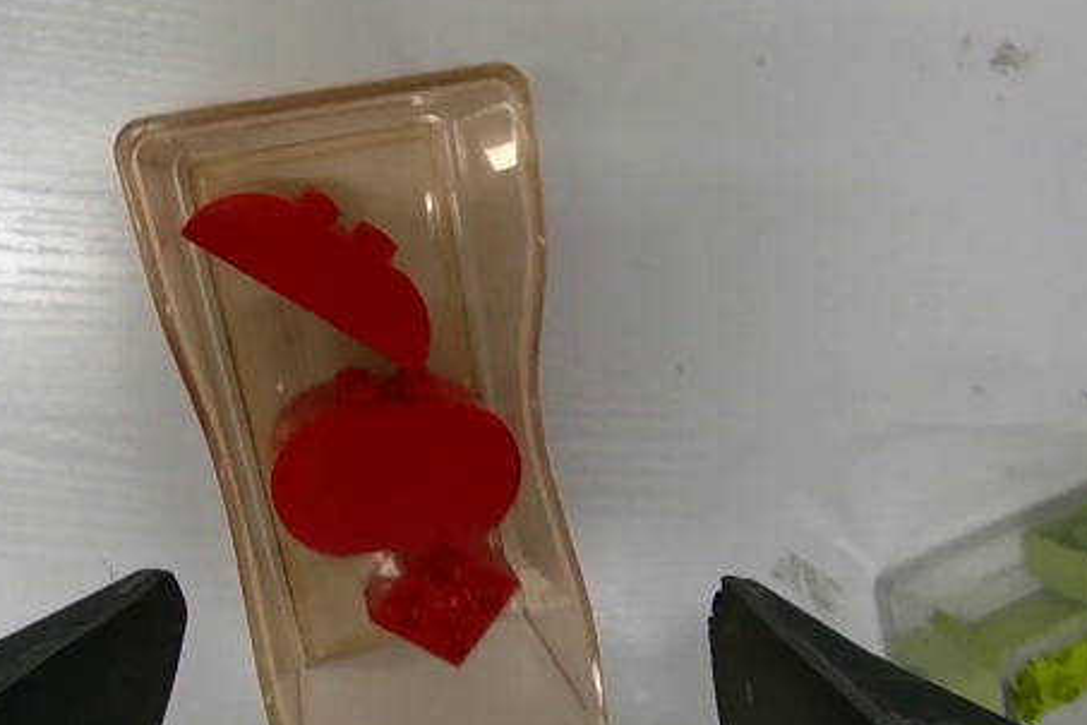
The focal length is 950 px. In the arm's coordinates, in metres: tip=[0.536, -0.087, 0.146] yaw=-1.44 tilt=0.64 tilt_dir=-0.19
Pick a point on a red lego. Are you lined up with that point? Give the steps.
Red lego: pixel (332, 270)
Where the gripper would land if lowered straight down: (361, 466)
Error right in the picture ≈ -0.005 m
Error up in the picture ≈ 0.047 m
Picture right, in the arm's axes = (cos(yaw), sin(yaw)) = (cos(-1.44), sin(-1.44)) = (0.130, -0.991)
Picture up, in the arm's axes = (-sin(yaw), cos(yaw)) = (0.991, 0.130)
Move = error right * picture right + error up * picture up = -0.005 * (0.130, -0.991) + 0.047 * (0.991, 0.130) = (0.046, 0.011) m
Goal = tip + move = (0.536, -0.087) + (0.046, 0.011) = (0.582, -0.076) m
Length of the move = sqrt(0.046^2 + 0.011^2) = 0.047 m
Lined up (within 0.02 m)? 0.047 >= 0.02, so no
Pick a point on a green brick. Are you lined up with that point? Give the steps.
Green brick: pixel (1073, 555)
Where the gripper would land if lowered straight down: (361, 466)
Error right in the picture ≈ 0.235 m
Error up in the picture ≈ -0.045 m
Picture right, in the arm's axes = (cos(yaw), sin(yaw)) = (cos(-1.44), sin(-1.44)) = (0.130, -0.991)
Picture up, in the arm's axes = (-sin(yaw), cos(yaw)) = (0.991, 0.130)
Move = error right * picture right + error up * picture up = 0.235 * (0.130, -0.991) + (-0.045) * (0.991, 0.130) = (-0.014, -0.239) m
Goal = tip + move = (0.536, -0.087) + (-0.014, -0.239) = (0.522, -0.326) m
Length of the move = sqrt((-0.014)^2 + (-0.239)^2) = 0.239 m
Lined up (within 0.02 m)? 0.239 >= 0.02, so no
